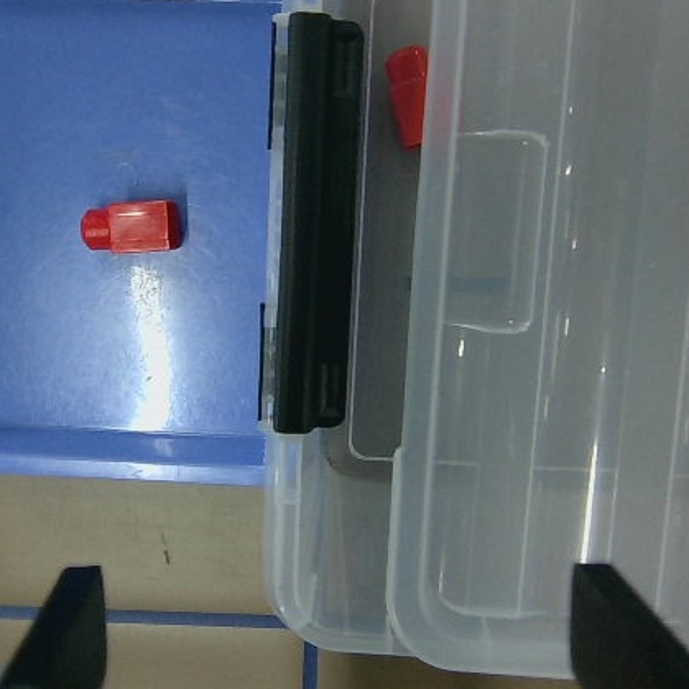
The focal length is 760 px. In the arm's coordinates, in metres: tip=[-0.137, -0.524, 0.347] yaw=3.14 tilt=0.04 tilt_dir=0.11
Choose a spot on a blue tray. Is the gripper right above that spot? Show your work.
Blue tray: pixel (84, 76)
Spot straight below the gripper: (330, 384)
Error right in the image ≈ -0.154 m
Error up in the image ≈ 0.163 m
Image right, in the arm's axes = (cos(yaw), sin(yaw)) = (cos(3.14), sin(3.14)) = (-1.000, 0.002)
Image up, in the arm's axes = (-sin(yaw), cos(yaw)) = (-0.002, -1.000)
Move = error right · image right + error up · image up = -0.154 · (-1.000, 0.002) + 0.163 · (-0.002, -1.000) = (0.154, -0.163) m
New position = tip + move = (-0.137, -0.524) + (0.154, -0.163) = (0.017, -0.687) m
Distance to move = √(0.154² + (-0.163)²) = 0.224 m
Lined up (within 0.02 m)? 0.224 ≥ 0.02, so no
